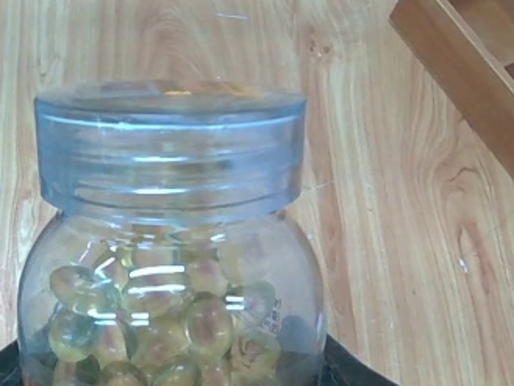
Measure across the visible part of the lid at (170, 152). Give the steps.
True size ~ 3.6 cm
Opposite edges: (38, 152), (302, 152)
Size in pixels = 302 - 38 = 264 px
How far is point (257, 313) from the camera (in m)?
0.08
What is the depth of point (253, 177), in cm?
7.7
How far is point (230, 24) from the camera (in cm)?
43.5
